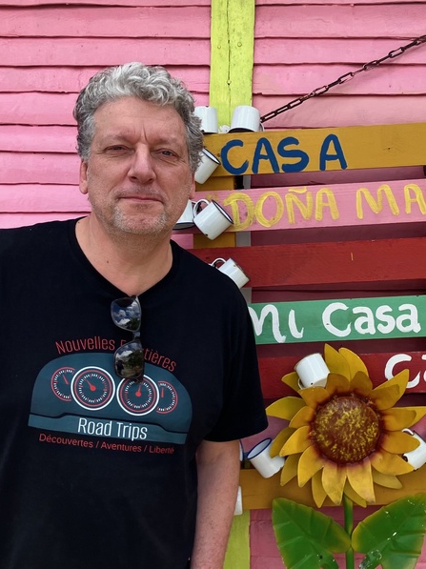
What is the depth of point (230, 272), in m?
1.98
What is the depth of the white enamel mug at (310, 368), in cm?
194.4
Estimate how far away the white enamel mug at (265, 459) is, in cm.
197.8
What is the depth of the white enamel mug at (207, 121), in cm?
203.1
